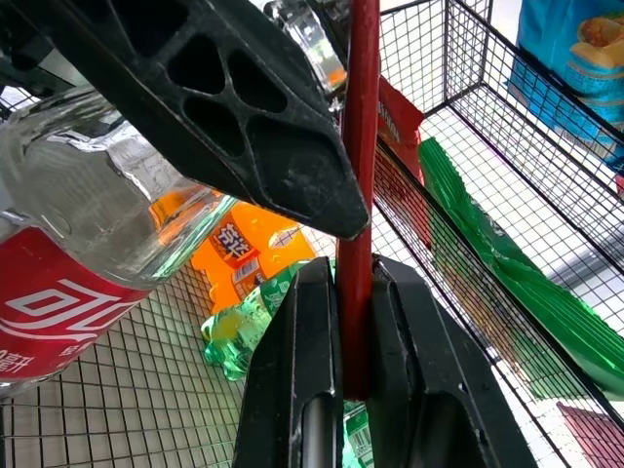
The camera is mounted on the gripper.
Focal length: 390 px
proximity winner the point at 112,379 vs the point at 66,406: point at 66,406
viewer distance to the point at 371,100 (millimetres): 71
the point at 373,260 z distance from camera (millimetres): 85
